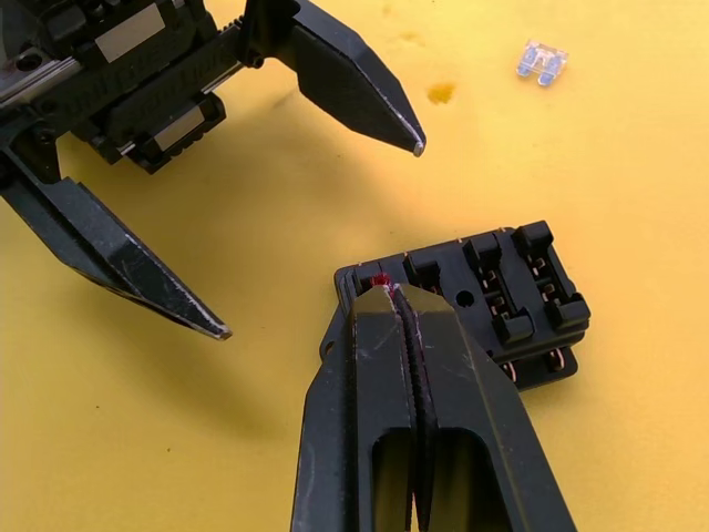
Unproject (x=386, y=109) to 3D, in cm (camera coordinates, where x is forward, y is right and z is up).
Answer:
(13.0, 0.9, 4.6)

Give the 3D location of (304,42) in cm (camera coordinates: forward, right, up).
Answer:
(13.7, -1.6, 7.0)

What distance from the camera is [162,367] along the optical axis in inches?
5.35

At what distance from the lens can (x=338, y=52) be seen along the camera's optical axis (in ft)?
0.428

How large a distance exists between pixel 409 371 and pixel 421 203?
0.107 meters

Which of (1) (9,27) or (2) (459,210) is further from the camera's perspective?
(2) (459,210)

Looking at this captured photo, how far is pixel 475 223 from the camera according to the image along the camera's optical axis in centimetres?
16.2

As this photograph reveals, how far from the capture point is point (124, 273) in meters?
0.105

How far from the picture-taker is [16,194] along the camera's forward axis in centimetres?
11.2

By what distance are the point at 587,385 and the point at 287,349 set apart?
0.099 meters

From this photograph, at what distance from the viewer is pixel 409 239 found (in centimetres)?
15.9

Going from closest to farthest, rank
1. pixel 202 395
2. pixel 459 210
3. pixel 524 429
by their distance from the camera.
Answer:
pixel 524 429, pixel 202 395, pixel 459 210

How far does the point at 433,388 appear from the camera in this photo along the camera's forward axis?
0.063 meters

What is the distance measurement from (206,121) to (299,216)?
0.154 ft

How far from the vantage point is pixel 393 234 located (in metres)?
0.159

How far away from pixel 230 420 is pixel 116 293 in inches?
2.00

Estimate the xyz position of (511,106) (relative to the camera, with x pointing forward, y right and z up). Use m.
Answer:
(0.186, 0.068, 0.067)

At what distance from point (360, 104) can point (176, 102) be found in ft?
0.198

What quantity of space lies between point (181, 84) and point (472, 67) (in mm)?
127

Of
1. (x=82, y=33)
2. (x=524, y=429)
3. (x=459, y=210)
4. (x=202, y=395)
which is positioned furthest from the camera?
(x=459, y=210)

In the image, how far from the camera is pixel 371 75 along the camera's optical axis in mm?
129

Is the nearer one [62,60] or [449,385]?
[449,385]
